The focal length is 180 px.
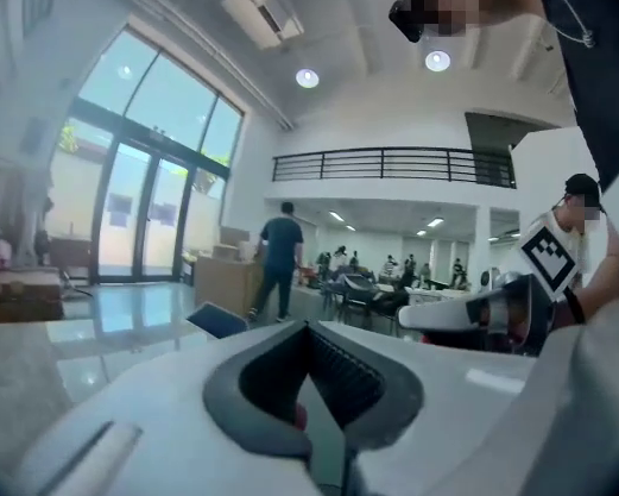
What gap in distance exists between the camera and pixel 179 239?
291.5 centimetres

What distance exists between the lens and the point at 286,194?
13.782 feet

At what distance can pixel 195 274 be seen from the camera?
2.164 metres

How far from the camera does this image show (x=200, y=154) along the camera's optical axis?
9.573 ft

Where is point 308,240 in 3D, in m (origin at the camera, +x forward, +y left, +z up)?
(6.934, 0.045, 0.272)

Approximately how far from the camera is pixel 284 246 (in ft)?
7.654

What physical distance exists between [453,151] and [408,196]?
4.556 feet

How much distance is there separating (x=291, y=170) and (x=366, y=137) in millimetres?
1982

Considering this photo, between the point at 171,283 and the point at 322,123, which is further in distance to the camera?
the point at 322,123

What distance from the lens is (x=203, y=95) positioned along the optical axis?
2625 mm

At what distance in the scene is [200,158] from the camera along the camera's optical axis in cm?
293.4

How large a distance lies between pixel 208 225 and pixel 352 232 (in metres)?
5.013

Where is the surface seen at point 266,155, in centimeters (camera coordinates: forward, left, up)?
(424.4, 111.1, 241.2)

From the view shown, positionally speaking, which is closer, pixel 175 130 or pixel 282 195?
pixel 175 130

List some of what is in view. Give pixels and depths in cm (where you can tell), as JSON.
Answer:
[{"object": "marker cube", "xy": [548, 259]}, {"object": "cardboard box", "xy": [221, 280], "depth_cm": 221.0}]

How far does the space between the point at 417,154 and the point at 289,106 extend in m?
3.748

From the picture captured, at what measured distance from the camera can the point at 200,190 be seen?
3131mm

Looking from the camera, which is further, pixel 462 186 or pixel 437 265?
pixel 437 265
